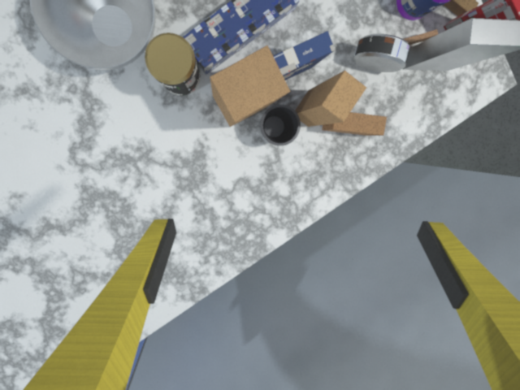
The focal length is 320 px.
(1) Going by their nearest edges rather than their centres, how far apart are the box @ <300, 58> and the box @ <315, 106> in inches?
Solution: about 1.3in
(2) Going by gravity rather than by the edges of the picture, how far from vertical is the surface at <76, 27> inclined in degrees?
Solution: about 47°
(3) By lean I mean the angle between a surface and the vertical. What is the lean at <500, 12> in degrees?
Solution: about 0°
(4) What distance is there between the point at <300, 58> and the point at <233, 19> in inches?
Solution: about 5.6in
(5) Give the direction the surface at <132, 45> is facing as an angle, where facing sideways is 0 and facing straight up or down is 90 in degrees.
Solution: about 50°
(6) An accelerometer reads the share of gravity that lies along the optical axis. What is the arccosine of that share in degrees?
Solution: about 12°
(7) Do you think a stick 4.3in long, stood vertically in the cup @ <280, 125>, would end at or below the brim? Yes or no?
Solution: no
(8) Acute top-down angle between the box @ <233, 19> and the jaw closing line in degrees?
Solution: about 36°
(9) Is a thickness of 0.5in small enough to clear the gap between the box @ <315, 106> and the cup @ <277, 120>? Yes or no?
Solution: no
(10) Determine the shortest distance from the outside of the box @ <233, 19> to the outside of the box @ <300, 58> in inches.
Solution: about 2.0in
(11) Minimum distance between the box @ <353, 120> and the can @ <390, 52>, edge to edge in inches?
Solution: about 3.2in
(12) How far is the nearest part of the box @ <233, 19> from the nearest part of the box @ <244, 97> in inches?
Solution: about 1.4in
